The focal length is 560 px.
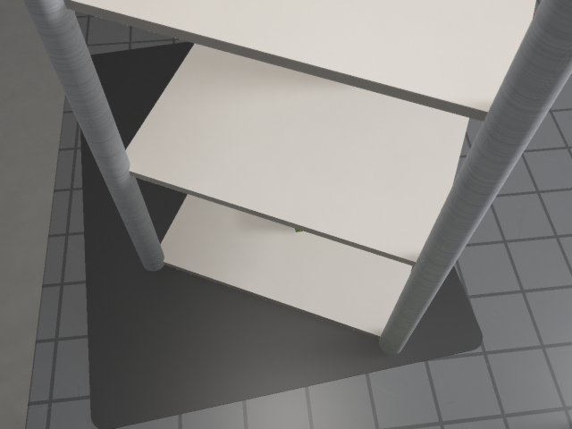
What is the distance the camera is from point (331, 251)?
0.536 meters

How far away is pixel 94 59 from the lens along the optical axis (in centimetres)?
67.3

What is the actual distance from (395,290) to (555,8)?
357 millimetres

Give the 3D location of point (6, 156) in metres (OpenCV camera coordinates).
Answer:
(-0.805, -0.166, 1.612)

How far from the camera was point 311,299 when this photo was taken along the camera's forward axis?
51.0 centimetres

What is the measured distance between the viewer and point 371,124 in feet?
1.406

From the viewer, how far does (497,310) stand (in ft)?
1.689

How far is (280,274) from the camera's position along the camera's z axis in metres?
0.522

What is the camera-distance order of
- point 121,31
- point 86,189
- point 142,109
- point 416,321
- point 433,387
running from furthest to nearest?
1. point 121,31
2. point 142,109
3. point 86,189
4. point 433,387
5. point 416,321

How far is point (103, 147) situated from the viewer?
0.369m

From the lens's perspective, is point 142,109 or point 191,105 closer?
point 191,105

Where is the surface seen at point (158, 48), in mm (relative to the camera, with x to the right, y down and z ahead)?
(-156, -203, 685)

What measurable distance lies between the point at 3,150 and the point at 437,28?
1625 millimetres

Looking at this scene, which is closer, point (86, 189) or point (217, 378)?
point (217, 378)

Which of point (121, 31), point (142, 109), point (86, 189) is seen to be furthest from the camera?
point (121, 31)

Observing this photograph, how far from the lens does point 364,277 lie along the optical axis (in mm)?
522

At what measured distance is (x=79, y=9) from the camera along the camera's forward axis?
11.04 inches

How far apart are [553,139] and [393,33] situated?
430mm

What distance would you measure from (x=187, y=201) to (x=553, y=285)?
0.363 m

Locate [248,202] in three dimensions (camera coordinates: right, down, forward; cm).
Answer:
(-2.6, -0.8, 39.0)

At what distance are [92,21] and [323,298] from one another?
469 millimetres

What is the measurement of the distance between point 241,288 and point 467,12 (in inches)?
12.55
